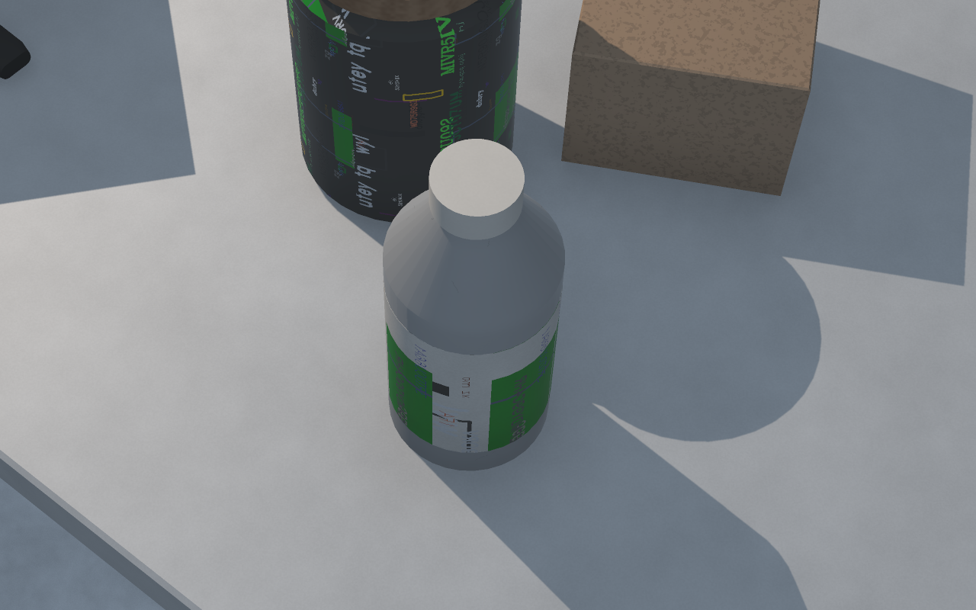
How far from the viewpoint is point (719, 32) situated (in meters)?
0.694

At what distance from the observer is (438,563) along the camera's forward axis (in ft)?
2.136

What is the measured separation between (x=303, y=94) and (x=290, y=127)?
0.065 metres

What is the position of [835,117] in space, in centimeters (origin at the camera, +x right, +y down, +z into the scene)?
(14.7, -7.9, 76.3)

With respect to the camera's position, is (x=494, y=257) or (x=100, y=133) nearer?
(x=494, y=257)

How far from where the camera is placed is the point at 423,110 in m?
0.661

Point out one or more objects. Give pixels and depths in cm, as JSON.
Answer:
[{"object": "box", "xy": [691, 88], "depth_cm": 69.2}]

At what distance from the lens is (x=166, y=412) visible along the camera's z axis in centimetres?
68.0

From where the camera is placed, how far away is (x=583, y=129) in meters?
0.726

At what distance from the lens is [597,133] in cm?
72.7

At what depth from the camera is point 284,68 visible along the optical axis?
0.769 metres

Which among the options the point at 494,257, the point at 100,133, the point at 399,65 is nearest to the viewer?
the point at 494,257

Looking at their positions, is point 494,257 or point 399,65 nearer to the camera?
point 494,257

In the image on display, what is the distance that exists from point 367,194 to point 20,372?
0.150 metres

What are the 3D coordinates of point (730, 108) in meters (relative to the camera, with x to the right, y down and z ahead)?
(0.094, -0.076, 0.698)

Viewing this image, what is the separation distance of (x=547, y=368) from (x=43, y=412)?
194 mm

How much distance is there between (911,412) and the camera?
0.689 meters

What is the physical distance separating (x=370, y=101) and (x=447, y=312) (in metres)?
0.110
